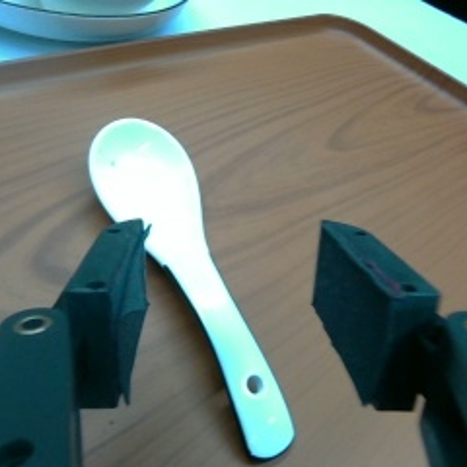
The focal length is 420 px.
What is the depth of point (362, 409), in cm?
14.2
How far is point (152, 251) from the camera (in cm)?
15.9
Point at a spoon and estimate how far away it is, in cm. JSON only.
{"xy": [143, 176], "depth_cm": 17.7}
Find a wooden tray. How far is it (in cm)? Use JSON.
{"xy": [329, 131], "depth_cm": 25.2}
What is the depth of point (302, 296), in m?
0.168
